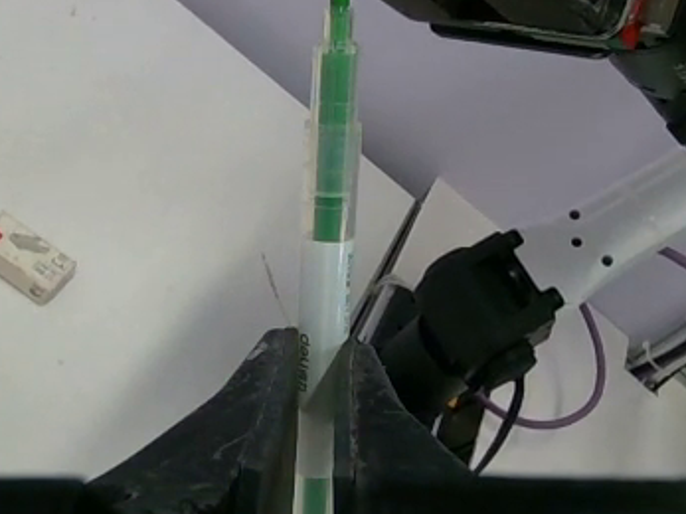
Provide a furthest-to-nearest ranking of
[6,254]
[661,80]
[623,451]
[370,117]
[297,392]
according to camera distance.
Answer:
[370,117]
[623,451]
[6,254]
[661,80]
[297,392]

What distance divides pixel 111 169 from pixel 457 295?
263mm

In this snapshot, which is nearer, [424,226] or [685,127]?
[685,127]

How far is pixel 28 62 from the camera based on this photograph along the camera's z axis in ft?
1.891

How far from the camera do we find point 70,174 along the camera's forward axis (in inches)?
20.96

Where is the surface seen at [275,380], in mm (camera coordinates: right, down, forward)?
(-10, 18, 116)

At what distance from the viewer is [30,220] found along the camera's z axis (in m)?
0.490

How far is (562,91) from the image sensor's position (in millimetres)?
721

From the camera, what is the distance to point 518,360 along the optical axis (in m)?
0.482

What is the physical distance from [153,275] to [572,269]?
272 mm

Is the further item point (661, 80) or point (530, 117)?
point (530, 117)

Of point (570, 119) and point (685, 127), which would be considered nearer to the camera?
point (685, 127)

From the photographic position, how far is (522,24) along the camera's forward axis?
0.165 metres

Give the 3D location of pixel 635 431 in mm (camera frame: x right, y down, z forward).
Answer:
(284, 170, 745)

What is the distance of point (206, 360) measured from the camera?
0.503 meters

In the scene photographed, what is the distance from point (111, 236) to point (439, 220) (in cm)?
34.6

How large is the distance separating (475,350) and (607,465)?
0.286 m

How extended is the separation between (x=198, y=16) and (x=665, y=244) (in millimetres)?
521

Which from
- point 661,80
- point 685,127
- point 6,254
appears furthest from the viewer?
point 6,254

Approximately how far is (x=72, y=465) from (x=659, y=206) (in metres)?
0.371

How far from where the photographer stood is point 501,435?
1.895ft

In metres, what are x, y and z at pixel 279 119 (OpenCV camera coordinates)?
(-0.058, -0.126, 0.720)

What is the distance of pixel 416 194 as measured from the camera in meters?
0.820
